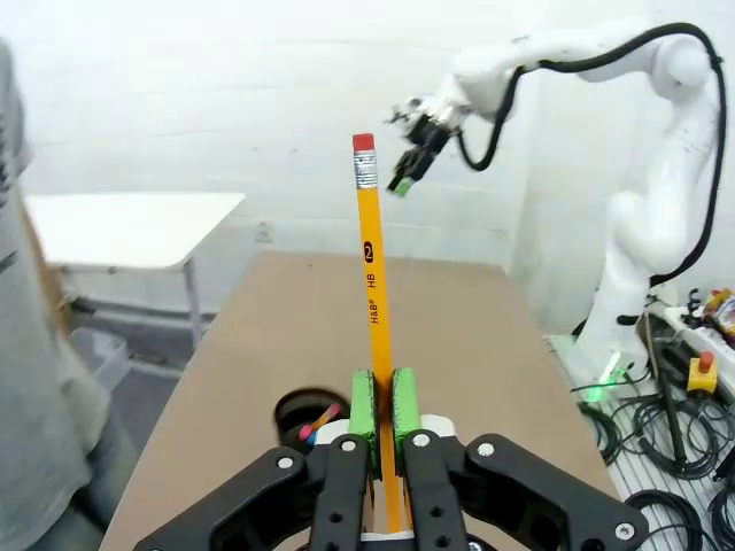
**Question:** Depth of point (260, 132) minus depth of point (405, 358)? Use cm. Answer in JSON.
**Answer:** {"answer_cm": 110.2}

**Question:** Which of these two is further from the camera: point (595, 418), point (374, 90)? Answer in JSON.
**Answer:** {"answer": "point (374, 90)"}

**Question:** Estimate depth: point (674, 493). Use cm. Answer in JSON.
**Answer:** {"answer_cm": 52.1}

